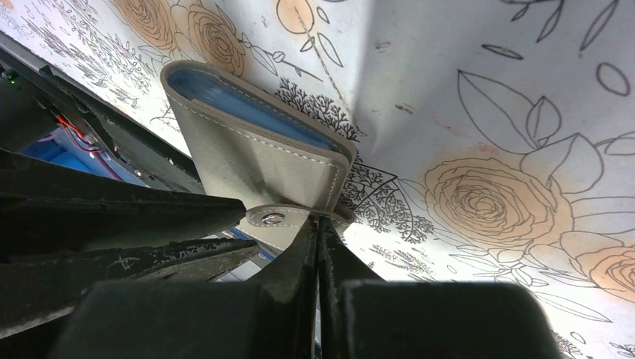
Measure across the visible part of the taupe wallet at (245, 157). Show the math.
Real size ≈ 8.5 cm
Edges: (177, 119), (353, 217)
Size in the image = √((353 - 177)² + (217 - 119)²) = 201 px
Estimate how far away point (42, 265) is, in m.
0.08
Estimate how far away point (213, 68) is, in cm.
11.9
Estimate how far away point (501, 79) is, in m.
0.07
